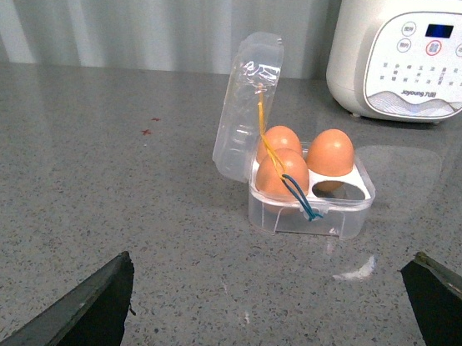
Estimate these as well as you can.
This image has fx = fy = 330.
(1) Can you tell me whether the box seen at 343,208 is more than 400 mm from the gripper's fingertips in a straight line?
Solution: no
(2) Hey, can you tell whether the gripper is left or right of the egg seen at 281,137 in this picture?
Solution: left
(3) The direction from the egg seen at 281,137 to the box seen at 343,208 in the image: down or up?
Solution: down
